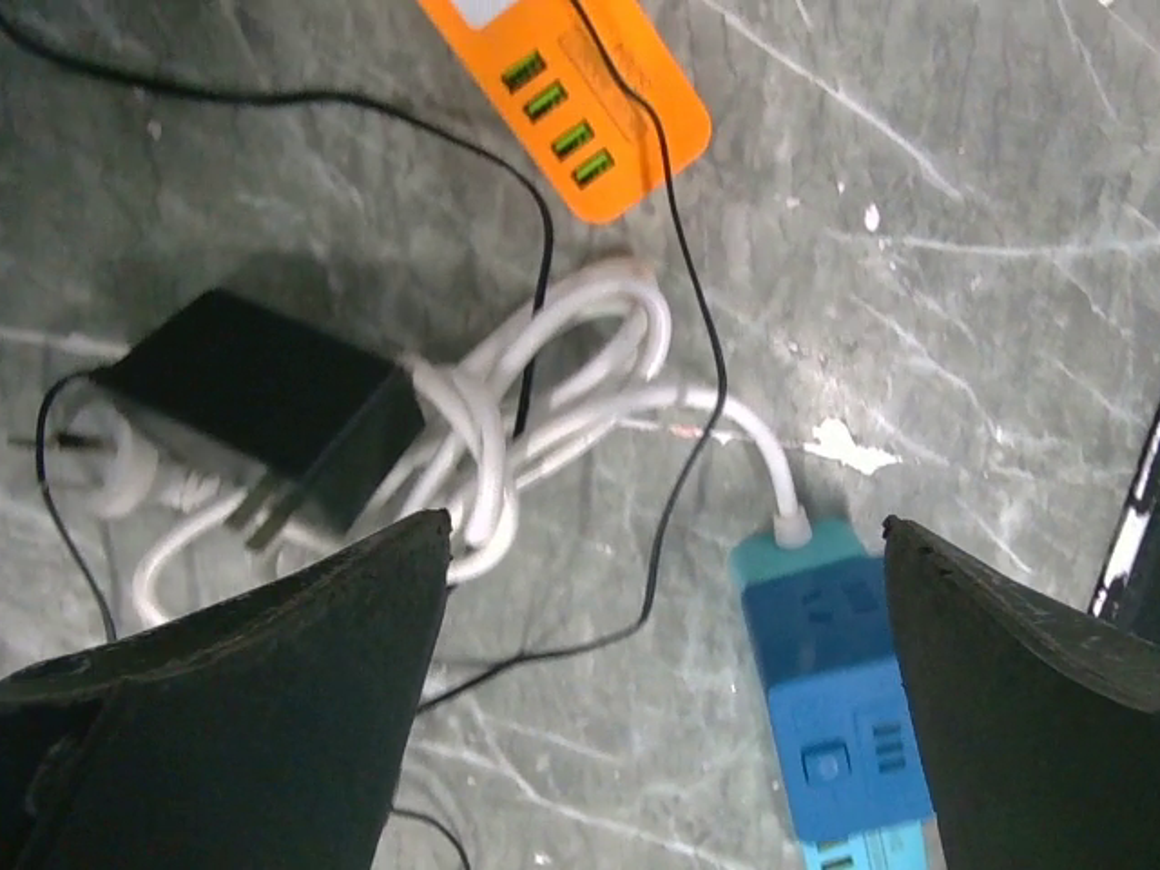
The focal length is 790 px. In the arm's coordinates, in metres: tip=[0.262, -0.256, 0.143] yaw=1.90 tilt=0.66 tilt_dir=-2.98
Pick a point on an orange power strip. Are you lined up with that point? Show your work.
Orange power strip: at (524, 46)
Going straight down, the gripper lands at: (638, 426)
Offset right in the picture ≈ -0.030 m
Offset up in the picture ≈ 0.106 m
Picture right, in the arm's axes = (cos(yaw), sin(yaw)) = (cos(1.90), sin(1.90)) = (-0.323, 0.946)
Picture up, in the arm's axes = (-sin(yaw), cos(yaw)) = (-0.946, -0.323)
Move = offset right × picture right + offset up × picture up = -0.030 × (-0.323, 0.946) + 0.106 × (-0.946, -0.323) = (-0.091, -0.063) m
Goal = tip + move = (0.262, -0.256) + (-0.091, -0.063) = (0.171, -0.319) m
Distance to move = √((-0.091)² + (-0.063)²) = 0.111 m
Lined up (within 0.02 m)? 0.111 ≥ 0.02, so no
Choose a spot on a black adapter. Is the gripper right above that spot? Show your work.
Black adapter: at (263, 399)
Going straight down, the gripper lands at: (638, 426)
Offset right in the picture ≈ -0.103 m
Offset up in the picture ≈ 0.012 m
Picture right, in the arm's axes = (cos(yaw), sin(yaw)) = (cos(1.90), sin(1.90)) = (-0.323, 0.946)
Picture up, in the arm's axes = (-sin(yaw), cos(yaw)) = (-0.946, -0.323)
Move = offset right × picture right + offset up × picture up = -0.103 × (-0.323, 0.946) + 0.012 × (-0.946, -0.323) = (0.022, -0.101) m
Goal = tip + move = (0.262, -0.256) + (0.022, -0.101) = (0.284, -0.357) m
Distance to move = √(0.022² + (-0.101)²) = 0.103 m
Lined up (within 0.02 m)? 0.103 ≥ 0.02, so no
